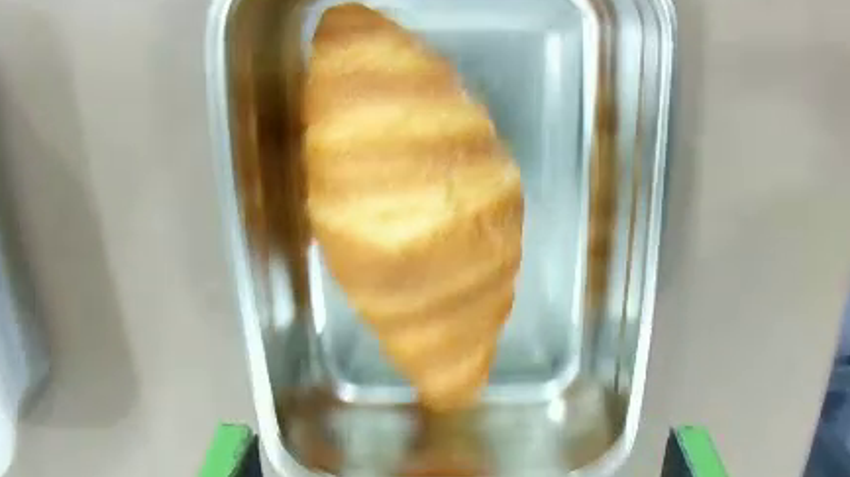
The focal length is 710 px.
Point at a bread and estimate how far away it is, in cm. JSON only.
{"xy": [411, 175], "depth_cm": 20.6}
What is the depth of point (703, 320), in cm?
28.0
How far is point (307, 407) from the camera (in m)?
0.26
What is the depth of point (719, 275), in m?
0.27
